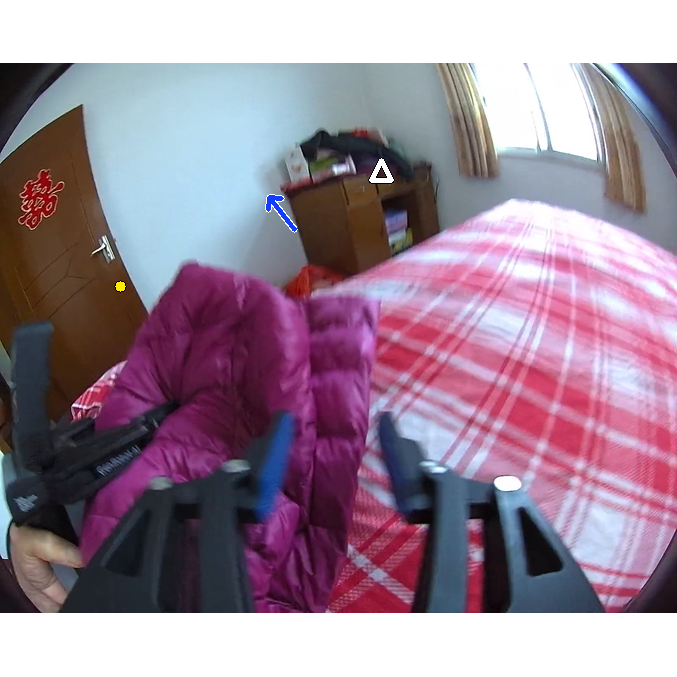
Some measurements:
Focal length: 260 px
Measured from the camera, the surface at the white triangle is 1.5 metres away.
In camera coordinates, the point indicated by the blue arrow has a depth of 1.6 metres.
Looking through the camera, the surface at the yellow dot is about 1.1 metres away.
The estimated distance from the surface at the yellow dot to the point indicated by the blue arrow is 1.2 metres.
